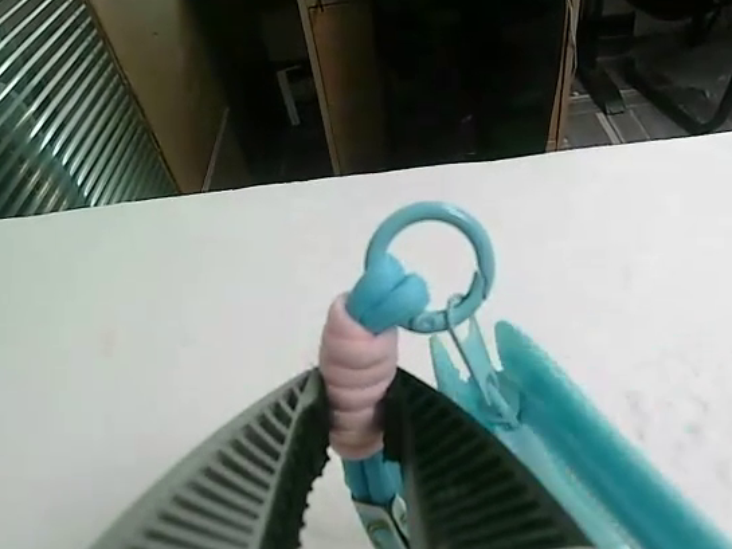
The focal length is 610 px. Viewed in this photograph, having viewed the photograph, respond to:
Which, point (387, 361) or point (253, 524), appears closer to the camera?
point (253, 524)

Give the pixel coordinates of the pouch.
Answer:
[574, 440]

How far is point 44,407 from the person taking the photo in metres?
0.394

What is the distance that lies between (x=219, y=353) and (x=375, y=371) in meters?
0.298

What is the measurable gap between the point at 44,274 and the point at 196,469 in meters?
0.459

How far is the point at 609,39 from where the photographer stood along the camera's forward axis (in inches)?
89.92

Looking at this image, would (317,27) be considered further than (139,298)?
Yes

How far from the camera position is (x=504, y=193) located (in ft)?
1.597

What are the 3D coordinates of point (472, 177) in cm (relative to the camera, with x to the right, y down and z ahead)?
(8.9, -8.1, 50.7)

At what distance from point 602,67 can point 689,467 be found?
213.9 centimetres

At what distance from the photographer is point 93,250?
1.667 feet

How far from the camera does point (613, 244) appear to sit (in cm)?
42.8

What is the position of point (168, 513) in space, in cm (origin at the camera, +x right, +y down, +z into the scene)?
(-2.8, 3.4, 8.9)

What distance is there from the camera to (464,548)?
85 mm

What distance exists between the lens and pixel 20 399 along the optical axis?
402 millimetres

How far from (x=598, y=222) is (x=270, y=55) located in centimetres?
181.3

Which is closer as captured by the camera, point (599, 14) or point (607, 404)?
point (607, 404)

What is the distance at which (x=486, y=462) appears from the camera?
10.1cm
